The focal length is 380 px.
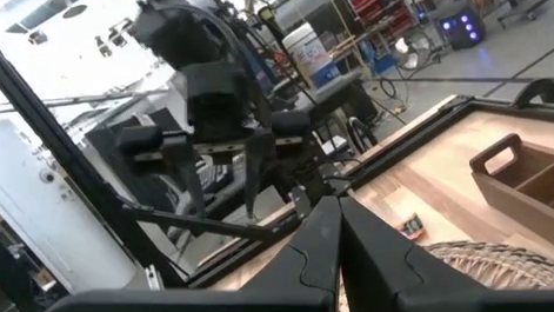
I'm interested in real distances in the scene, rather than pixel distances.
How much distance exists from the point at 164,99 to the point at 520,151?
12.684ft

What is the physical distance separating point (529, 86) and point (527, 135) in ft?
0.341

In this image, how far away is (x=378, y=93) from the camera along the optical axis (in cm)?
454.8

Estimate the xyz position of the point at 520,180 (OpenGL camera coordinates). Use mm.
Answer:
(305, -31, -460)

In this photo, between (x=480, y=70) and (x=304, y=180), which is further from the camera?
(x=480, y=70)

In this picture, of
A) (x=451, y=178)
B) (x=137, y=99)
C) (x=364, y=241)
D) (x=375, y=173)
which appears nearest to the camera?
(x=364, y=241)

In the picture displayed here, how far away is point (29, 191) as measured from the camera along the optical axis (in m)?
3.591

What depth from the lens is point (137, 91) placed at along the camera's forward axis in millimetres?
3899

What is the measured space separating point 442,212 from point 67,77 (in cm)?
389.5

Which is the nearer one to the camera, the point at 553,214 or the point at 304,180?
the point at 553,214

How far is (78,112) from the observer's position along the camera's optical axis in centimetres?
372.2

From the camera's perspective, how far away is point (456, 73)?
12.632 ft

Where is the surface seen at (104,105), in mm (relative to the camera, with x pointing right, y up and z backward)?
(-1670, 494, -3802)

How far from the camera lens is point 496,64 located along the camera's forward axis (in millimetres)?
3390

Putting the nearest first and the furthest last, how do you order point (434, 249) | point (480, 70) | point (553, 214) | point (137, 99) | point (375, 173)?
point (553, 214) → point (434, 249) → point (375, 173) → point (480, 70) → point (137, 99)

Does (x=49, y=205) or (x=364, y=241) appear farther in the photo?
(x=49, y=205)

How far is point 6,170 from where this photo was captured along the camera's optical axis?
3524mm

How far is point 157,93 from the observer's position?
12.994ft

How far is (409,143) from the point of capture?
784mm

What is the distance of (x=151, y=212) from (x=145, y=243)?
0.065 metres

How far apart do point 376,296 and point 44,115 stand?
2.608ft

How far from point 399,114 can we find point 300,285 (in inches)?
150.49

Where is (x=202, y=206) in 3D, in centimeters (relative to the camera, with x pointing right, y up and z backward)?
(-6.7, -4.6, -35.8)
